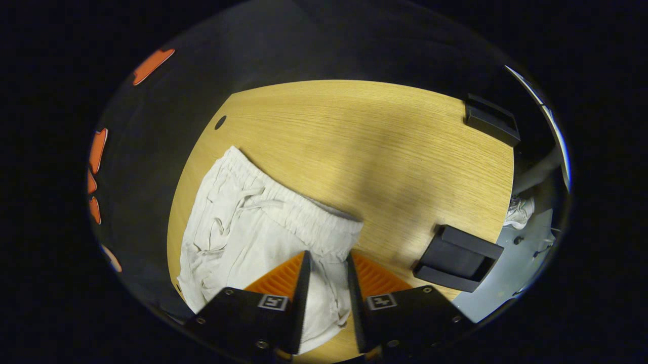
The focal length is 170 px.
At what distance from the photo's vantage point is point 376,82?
182 mm

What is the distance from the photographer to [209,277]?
7.65 inches

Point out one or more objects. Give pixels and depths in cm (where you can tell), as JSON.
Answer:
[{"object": "black block-shaped holder", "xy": [458, 258]}, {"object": "gathered elastic waistband", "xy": [299, 212], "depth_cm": 16.4}]

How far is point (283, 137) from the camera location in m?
0.22

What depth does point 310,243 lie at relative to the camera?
0.15 meters

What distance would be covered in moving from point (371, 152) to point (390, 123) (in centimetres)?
4.7

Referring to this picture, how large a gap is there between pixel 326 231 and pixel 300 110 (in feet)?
0.65

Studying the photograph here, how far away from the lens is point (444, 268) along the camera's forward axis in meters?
0.10

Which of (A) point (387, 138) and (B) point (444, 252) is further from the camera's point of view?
(A) point (387, 138)

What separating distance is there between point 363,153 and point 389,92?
112 millimetres

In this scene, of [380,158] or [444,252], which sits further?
[380,158]

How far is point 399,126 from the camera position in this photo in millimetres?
153

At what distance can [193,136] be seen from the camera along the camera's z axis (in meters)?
0.40

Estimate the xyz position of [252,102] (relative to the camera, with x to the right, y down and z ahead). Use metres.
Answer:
(-0.175, -0.229, 0.313)

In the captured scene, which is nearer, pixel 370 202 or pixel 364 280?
pixel 364 280

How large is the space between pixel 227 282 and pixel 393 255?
9.30 inches

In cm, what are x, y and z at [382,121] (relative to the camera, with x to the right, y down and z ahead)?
(6.6, -8.4, 16.3)

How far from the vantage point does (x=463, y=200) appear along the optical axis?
108 millimetres
